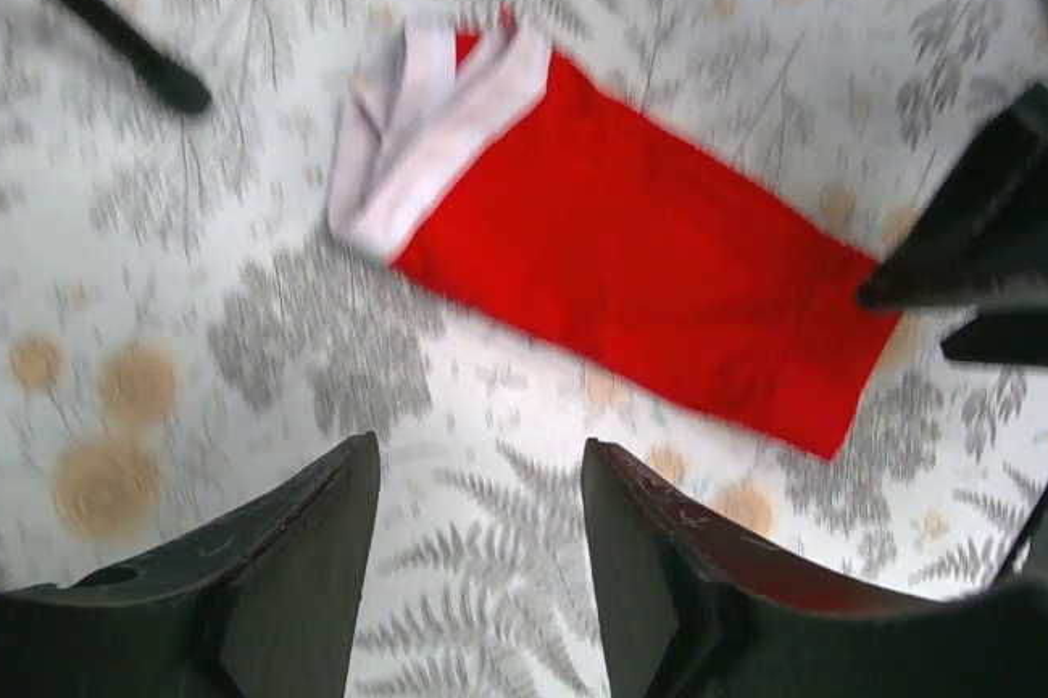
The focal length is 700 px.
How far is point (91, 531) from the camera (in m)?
0.262
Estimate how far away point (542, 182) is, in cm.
27.5
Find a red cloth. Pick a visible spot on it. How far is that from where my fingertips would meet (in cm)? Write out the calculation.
Where the fingertips would meet: pixel (475, 457), depth ~ 14.9 cm
Red cloth: pixel (540, 205), depth ~ 27.5 cm
Forward = object depth - fingertip depth = 27.5 - 14.9 = 12.6 cm
Right of the fingertips ~ 2.4 cm
Down from the fingertips ~ -8.4 cm
Distance = sqrt(forward**2 + right**2 + down**2) = sqrt(12.6**2 + 2.4**2 + (-8.4)**2) = 15.3 cm
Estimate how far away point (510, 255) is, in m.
0.272
